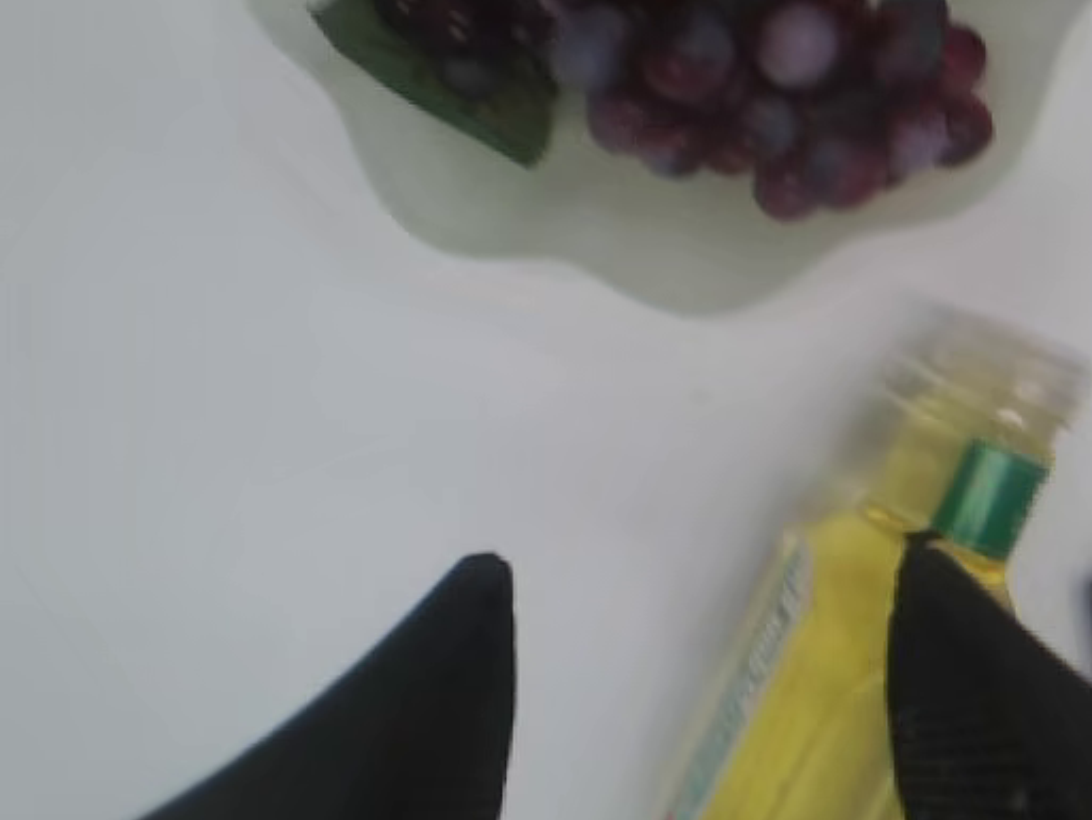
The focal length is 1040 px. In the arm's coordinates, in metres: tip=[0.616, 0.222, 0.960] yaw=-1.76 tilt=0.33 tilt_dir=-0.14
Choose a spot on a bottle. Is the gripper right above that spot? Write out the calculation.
Bottle: pixel (782, 810)
Where the gripper would land: (704, 430)
Offset right in the picture ~ 0.020 m
Offset up in the picture ~ -0.090 m
Picture right, in the arm's axes = (cos(yaw), sin(yaw)) = (cos(-1.76), sin(-1.76)) = (-0.188, -0.982)
Picture up, in the arm's axes = (-sin(yaw), cos(yaw)) = (0.982, -0.188)
Move = offset right * picture right + offset up * picture up = 0.020 * (-0.188, -0.982) + (-0.090) * (0.982, -0.188) = (-0.092, -0.003) m
New position = tip + move = (0.616, 0.222) + (-0.092, -0.003) = (0.524, 0.219) m
Length of the move = sqrt((-0.092)**2 + (-0.003)**2) = 0.092 m
Lined up (within 0.02 m)? 0.092 >= 0.02, so no
